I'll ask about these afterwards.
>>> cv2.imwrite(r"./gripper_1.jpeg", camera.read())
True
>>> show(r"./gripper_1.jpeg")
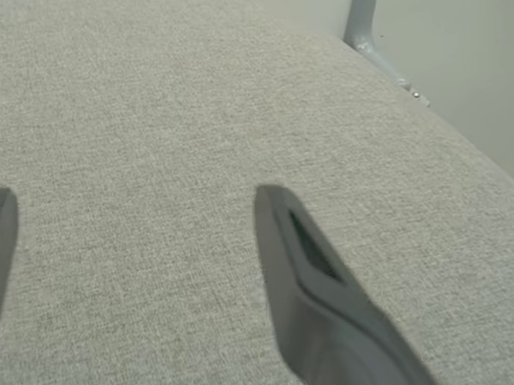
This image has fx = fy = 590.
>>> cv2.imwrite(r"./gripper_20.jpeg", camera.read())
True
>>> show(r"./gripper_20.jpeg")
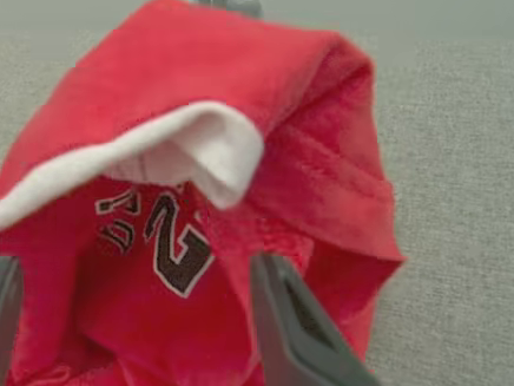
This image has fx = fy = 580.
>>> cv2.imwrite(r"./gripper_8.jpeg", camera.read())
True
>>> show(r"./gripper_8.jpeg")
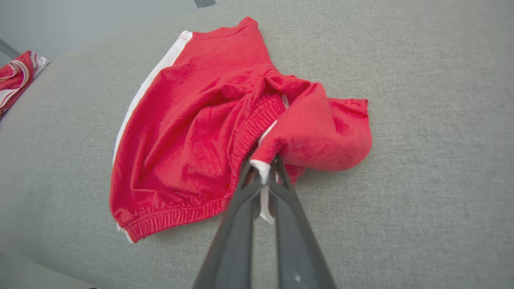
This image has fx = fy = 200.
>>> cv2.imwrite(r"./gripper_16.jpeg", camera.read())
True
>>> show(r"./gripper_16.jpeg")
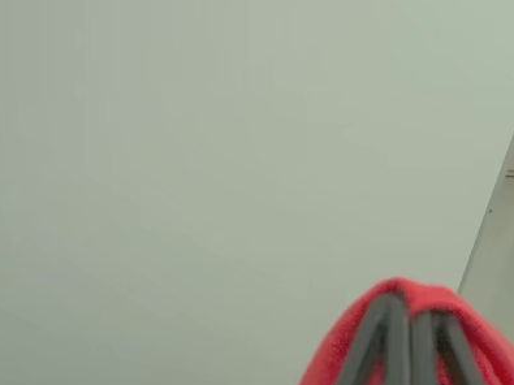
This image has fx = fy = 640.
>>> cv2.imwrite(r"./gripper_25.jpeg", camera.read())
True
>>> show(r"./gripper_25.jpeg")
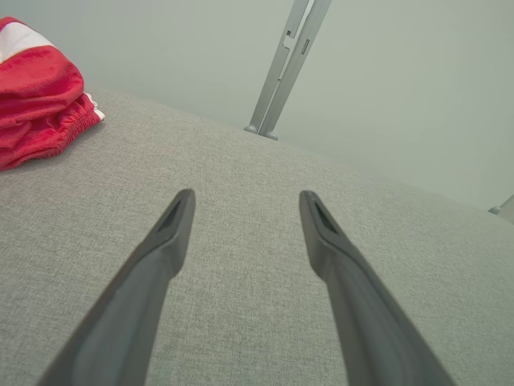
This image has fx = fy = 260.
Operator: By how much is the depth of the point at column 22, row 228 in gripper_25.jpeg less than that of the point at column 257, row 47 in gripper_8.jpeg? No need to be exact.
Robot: 7cm.
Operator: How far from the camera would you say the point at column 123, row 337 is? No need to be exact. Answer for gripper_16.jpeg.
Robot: 83cm.
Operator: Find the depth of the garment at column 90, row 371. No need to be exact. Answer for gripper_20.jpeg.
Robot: 17cm.
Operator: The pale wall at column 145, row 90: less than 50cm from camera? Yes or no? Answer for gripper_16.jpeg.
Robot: No.
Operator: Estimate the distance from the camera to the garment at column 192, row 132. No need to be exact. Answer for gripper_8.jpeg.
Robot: 18cm.
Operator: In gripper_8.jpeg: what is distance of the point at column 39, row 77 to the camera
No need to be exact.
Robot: 48cm.
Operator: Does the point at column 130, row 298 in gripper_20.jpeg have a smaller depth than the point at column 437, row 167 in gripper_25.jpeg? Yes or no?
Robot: Yes.
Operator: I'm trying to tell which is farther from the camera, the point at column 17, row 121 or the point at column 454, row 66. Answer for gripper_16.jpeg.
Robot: The point at column 454, row 66.
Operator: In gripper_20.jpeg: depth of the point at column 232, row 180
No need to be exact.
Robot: 11cm.
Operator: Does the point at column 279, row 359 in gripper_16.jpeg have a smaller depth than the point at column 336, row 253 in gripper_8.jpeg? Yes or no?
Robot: No.
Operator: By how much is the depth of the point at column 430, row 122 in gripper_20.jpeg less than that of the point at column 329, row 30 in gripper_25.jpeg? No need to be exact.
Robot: 34cm.
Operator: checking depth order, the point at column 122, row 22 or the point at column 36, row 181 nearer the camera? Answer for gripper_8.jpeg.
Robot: The point at column 36, row 181.
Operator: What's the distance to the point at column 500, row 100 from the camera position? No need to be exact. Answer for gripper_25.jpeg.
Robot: 76cm.
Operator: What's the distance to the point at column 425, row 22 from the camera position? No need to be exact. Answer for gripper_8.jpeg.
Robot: 22cm.
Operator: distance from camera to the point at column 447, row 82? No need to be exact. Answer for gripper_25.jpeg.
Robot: 72cm.
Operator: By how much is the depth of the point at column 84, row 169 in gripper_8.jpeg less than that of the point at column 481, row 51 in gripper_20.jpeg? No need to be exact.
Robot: 10cm.
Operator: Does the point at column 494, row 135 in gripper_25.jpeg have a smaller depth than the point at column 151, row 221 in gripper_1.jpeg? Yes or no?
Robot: No.
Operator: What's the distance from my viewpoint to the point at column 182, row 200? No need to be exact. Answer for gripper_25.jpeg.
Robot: 9cm.
